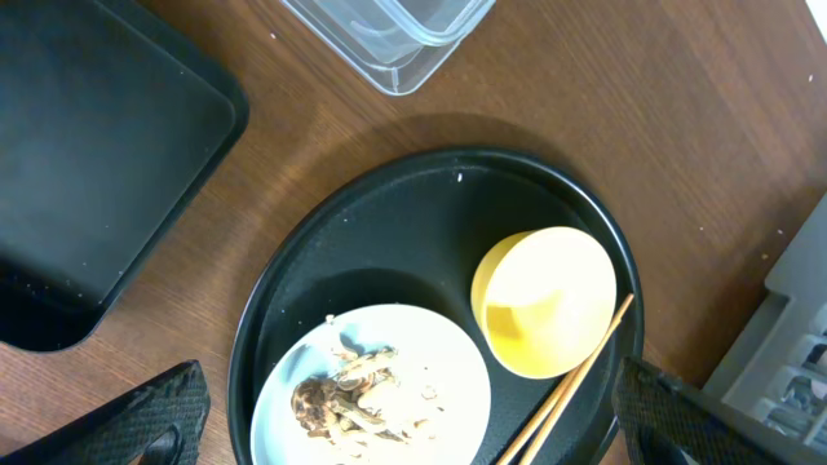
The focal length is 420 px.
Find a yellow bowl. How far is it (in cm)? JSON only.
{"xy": [544, 288], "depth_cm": 37.1}
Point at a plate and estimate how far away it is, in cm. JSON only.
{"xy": [397, 327], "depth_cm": 32.9}
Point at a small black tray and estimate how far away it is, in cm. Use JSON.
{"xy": [392, 243], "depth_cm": 32.3}
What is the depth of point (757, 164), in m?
0.450
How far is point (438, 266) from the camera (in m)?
0.339
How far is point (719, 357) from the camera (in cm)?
47.2
